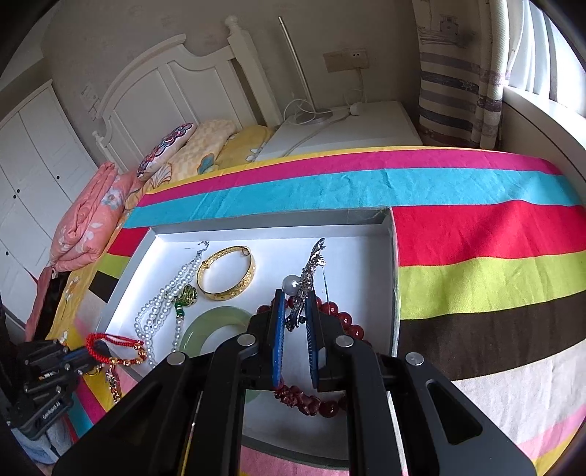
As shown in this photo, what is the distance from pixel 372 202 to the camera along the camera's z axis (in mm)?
211

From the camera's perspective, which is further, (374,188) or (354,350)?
(374,188)

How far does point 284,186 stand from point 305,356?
0.20m

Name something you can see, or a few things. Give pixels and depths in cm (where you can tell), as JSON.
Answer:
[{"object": "red bead bracelet", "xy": [345, 320]}, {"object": "silver brooch", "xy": [306, 282], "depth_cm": 11.8}]

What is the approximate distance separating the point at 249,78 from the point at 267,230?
90.7cm

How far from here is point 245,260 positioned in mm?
209

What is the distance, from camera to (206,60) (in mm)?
719

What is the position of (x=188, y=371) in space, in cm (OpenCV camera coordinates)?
(-3.6, 4.4, 6.2)

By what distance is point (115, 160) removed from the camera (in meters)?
1.34

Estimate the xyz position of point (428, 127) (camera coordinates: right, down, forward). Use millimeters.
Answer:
(401, -342, 527)

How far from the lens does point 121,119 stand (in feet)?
3.33

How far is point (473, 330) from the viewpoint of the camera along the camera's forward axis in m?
0.11

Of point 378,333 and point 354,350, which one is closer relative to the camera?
point 354,350

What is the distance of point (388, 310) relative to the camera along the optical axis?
135 mm

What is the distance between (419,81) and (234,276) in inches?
39.13

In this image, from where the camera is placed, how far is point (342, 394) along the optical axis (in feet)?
0.35

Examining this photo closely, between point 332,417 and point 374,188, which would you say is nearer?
point 332,417

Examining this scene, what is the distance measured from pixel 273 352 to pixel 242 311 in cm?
9.2
